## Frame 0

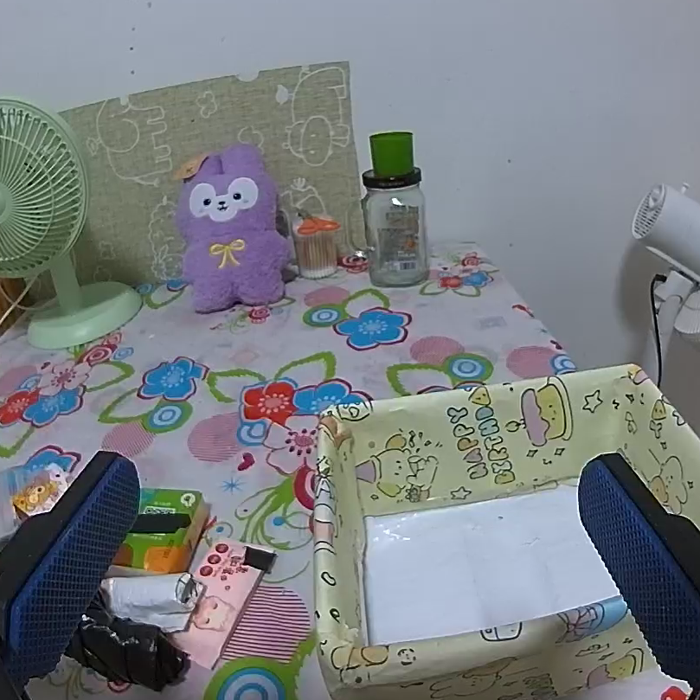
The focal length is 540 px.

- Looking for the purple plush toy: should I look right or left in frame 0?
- Left
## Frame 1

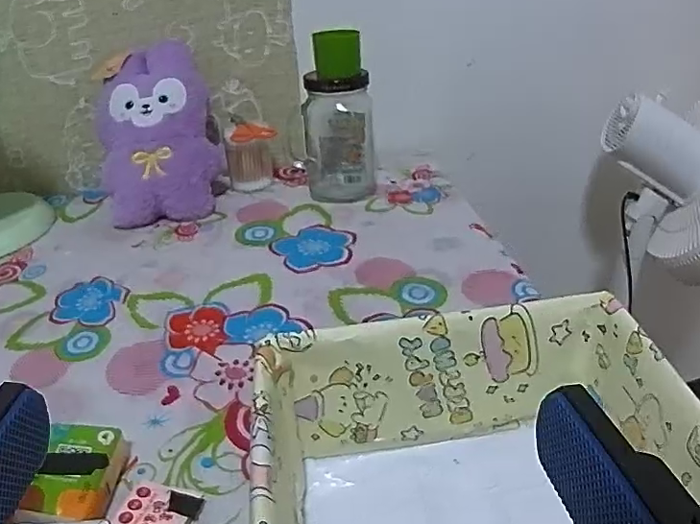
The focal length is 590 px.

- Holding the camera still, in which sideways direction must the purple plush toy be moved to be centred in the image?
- Right
